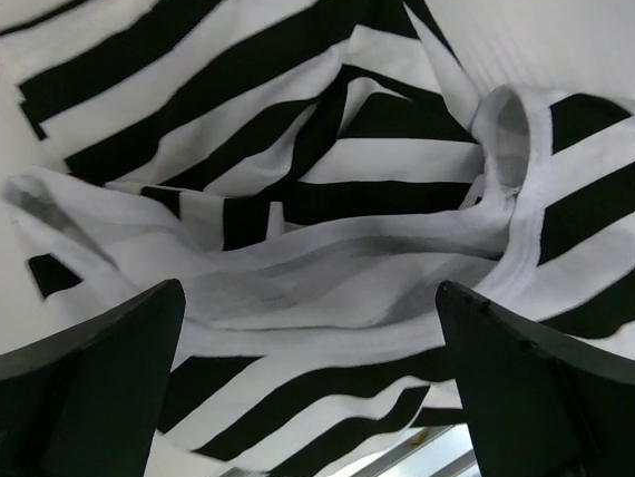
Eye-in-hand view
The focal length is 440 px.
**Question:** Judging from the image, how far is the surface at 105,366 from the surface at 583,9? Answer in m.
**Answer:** 0.260

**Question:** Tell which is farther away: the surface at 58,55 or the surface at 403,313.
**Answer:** surface at 58,55

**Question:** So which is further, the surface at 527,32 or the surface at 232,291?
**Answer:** surface at 527,32

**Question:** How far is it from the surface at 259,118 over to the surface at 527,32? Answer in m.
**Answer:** 0.144

